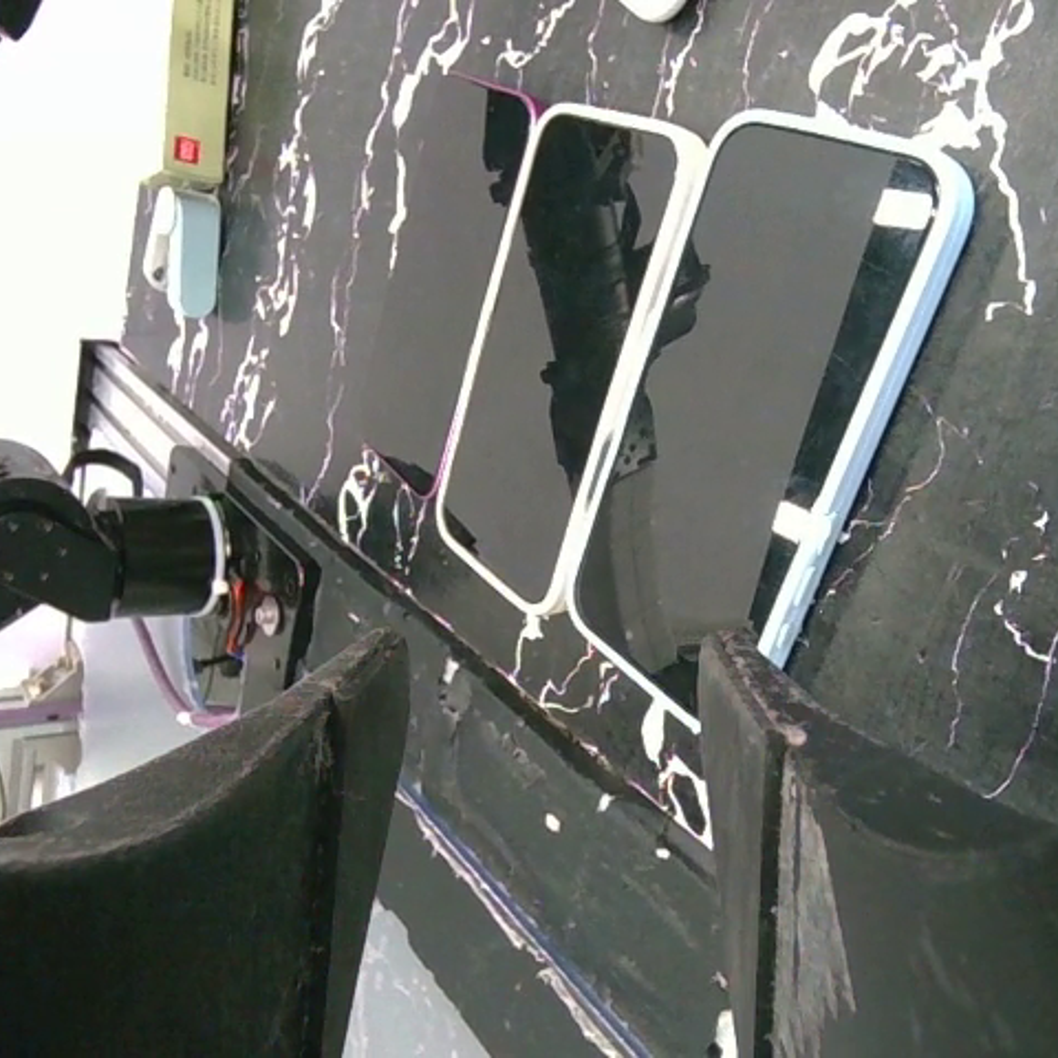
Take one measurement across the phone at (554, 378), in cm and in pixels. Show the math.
Actual size ≈ 15.2 cm
Edge pixels: (495, 587), (630, 115)
Apparent size = sqrt((630 - 495)^2 + (587 - 115)^2) = 491 px
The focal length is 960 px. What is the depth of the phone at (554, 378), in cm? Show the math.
Distance from the camera = focal length * actual size / apparent size = 960 * 15.2 / 491 = 29.7 cm
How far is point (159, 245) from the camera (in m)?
0.540
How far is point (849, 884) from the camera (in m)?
0.061
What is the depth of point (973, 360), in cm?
20.8
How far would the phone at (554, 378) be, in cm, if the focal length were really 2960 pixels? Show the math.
Distance from the camera = focal length * actual size / apparent size = 2960 * 15.2 / 491 = 91.6 cm
